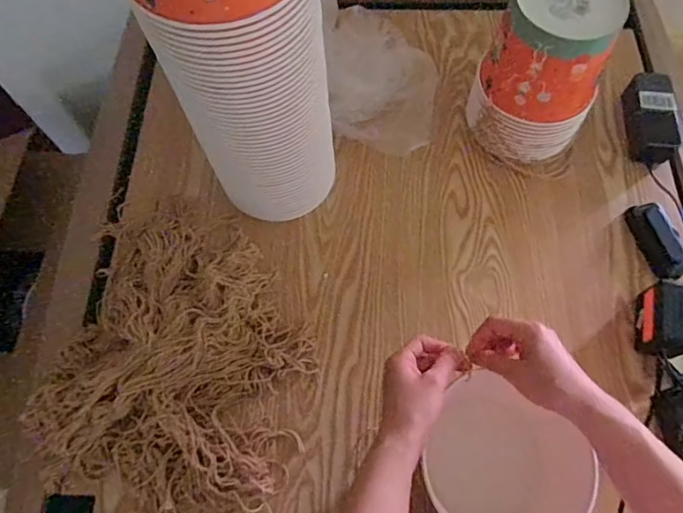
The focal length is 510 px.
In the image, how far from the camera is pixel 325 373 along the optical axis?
641 mm

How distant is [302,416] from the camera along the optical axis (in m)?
0.62

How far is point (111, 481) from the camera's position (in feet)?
1.95

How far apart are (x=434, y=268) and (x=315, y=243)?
16.7 centimetres

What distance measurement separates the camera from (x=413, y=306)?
0.67 meters

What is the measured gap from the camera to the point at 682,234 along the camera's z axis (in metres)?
0.67

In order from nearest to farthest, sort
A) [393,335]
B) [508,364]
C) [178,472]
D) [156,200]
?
1. [508,364]
2. [178,472]
3. [393,335]
4. [156,200]

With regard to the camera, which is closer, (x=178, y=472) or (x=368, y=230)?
(x=178, y=472)

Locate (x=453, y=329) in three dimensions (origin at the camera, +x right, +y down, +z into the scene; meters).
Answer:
(0.143, 0.093, 0.653)

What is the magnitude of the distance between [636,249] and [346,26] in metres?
0.51

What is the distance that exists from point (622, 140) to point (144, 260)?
696mm

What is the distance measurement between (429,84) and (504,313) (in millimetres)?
350

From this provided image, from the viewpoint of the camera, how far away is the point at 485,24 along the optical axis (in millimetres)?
833

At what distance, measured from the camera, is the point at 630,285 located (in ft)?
2.17

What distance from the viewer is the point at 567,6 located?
575 mm

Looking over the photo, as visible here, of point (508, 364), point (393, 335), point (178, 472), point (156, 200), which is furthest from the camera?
point (156, 200)

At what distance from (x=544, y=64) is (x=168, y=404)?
578 millimetres

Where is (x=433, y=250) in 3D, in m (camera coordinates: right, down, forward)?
(0.127, -0.009, 0.697)

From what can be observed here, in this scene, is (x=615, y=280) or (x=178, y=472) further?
(x=615, y=280)

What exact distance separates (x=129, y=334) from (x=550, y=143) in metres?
0.59

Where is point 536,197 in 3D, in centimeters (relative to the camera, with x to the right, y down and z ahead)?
(28.2, -8.6, 72.5)

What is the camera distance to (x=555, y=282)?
673 mm
